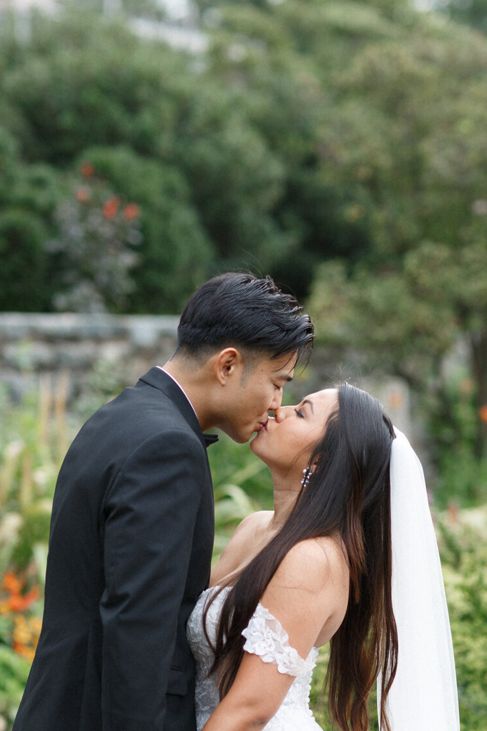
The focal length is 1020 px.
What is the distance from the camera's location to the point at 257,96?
47.8 feet

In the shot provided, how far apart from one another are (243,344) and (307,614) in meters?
0.60

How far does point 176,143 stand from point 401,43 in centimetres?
291

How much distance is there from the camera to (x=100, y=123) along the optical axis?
12.0 metres

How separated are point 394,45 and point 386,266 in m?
2.15

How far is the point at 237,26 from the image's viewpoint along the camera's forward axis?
20904 millimetres

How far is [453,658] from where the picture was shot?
2.60 metres

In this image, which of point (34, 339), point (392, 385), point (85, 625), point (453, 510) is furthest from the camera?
point (392, 385)

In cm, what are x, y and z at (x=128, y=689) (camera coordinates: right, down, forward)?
(-22, 60, 188)

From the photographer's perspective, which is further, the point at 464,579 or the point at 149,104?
the point at 149,104

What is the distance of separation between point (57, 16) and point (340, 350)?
6238 mm

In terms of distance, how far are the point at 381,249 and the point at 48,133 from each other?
4123 millimetres

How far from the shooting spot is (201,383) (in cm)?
224

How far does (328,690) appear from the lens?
8.82ft

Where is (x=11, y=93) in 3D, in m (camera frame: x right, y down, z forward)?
(-2.61, -3.05, 11.94)

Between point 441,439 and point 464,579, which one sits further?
point 441,439

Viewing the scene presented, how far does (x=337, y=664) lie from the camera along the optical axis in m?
2.56

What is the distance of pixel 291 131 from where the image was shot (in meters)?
14.5

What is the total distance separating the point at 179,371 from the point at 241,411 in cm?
16

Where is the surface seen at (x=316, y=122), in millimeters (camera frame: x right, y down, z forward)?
(1015, -3349, 14370)

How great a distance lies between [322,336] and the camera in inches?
377

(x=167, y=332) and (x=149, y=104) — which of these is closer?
(x=167, y=332)

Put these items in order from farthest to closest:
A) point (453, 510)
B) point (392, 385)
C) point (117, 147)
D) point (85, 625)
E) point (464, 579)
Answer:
point (117, 147), point (392, 385), point (453, 510), point (464, 579), point (85, 625)
